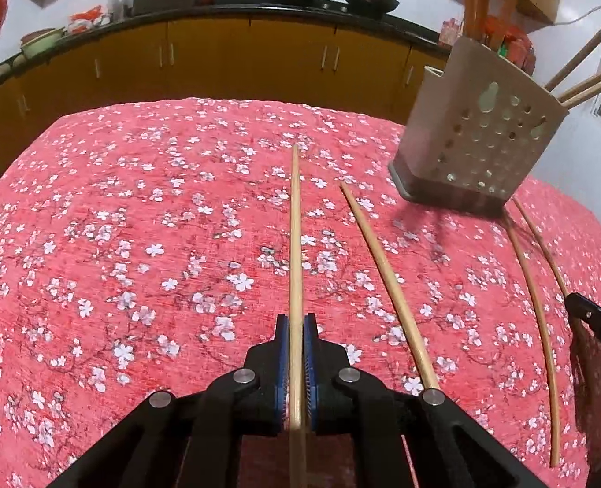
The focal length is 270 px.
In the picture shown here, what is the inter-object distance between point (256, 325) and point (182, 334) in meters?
0.04

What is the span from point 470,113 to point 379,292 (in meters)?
0.14

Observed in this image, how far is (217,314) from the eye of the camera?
0.409 feet

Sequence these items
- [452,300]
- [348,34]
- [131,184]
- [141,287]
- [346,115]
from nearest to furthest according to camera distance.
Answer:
1. [141,287]
2. [452,300]
3. [131,184]
4. [346,115]
5. [348,34]

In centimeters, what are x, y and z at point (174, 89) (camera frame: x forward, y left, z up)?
(105.2, 60.0, 74.9)

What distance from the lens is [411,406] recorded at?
6.5 centimetres

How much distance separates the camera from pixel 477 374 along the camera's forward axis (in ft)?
0.39

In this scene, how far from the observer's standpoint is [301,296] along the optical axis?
13.2 cm

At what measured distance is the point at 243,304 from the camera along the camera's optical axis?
13.1 cm

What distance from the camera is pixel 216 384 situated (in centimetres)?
7.0

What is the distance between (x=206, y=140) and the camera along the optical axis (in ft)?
0.74

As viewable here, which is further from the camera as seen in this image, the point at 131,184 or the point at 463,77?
the point at 131,184

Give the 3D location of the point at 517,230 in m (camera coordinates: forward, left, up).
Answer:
(0.223, -0.232, 0.017)

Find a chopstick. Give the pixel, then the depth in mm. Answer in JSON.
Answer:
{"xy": [295, 233], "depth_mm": 163}

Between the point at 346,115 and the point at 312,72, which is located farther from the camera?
the point at 312,72

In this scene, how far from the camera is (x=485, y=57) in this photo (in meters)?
0.11

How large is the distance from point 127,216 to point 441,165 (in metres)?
0.23

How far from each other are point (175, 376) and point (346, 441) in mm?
81
